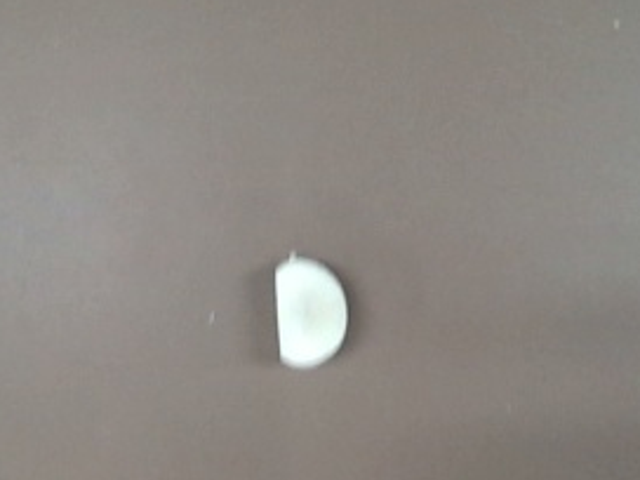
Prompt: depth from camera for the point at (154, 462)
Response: 575 millimeters.

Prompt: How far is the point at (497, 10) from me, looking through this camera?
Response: 591 millimeters.

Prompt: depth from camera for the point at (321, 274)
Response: 569 millimeters.

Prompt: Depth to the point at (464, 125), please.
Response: 587 millimeters.

